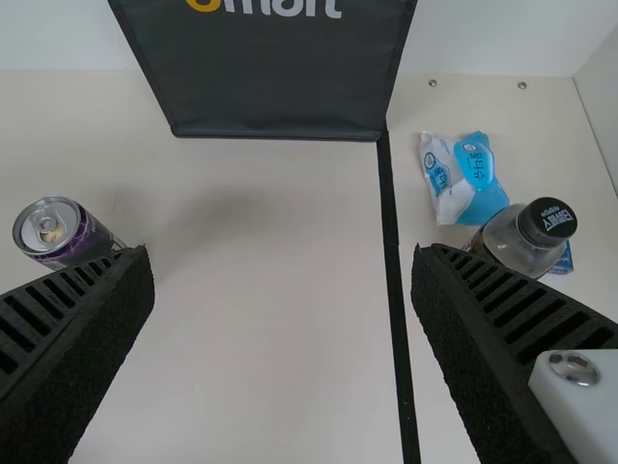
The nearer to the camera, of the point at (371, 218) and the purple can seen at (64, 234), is the purple can seen at (64, 234).
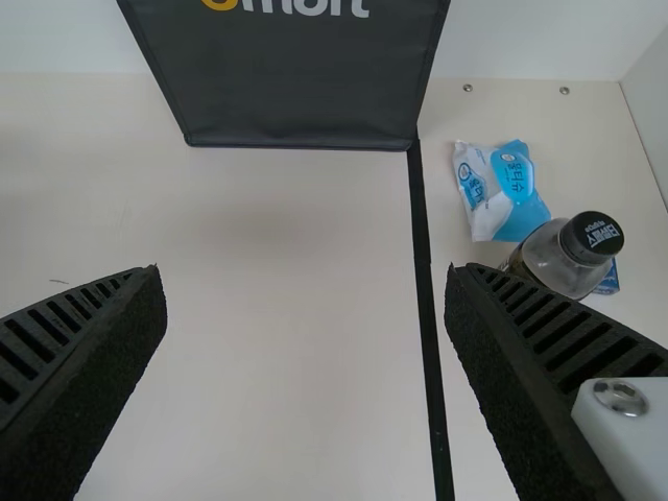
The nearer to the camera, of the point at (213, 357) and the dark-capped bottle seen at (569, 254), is the dark-capped bottle seen at (569, 254).
